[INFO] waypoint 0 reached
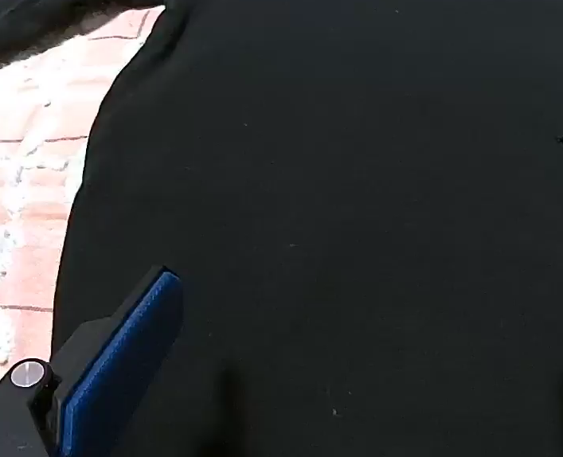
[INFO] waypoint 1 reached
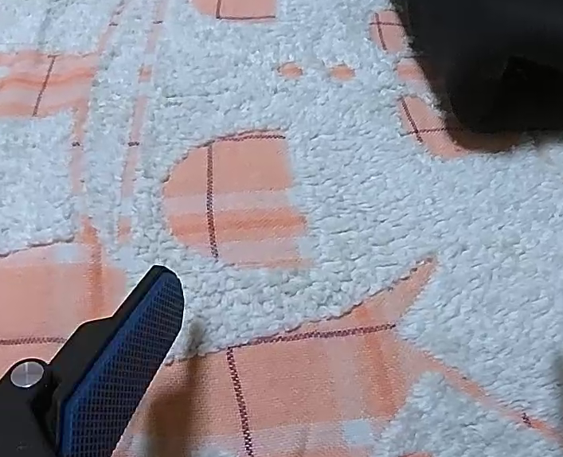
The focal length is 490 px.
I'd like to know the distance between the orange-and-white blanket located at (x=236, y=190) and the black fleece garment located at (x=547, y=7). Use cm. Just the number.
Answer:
13.1
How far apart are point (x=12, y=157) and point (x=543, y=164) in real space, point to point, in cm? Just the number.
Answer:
20.6
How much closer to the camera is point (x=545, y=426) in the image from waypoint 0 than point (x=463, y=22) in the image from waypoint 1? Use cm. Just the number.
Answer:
3.1
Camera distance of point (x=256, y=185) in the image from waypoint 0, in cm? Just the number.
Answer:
17.2
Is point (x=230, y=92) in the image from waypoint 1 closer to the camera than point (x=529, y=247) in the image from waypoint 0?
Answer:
Nope
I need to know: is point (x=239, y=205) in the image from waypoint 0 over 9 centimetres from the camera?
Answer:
Yep
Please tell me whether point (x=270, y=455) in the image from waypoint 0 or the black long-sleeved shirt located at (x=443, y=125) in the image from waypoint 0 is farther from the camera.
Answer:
black long-sleeved shirt located at (x=443, y=125) in the image from waypoint 0
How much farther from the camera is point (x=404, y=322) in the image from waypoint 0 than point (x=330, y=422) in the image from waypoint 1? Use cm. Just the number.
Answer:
2.1
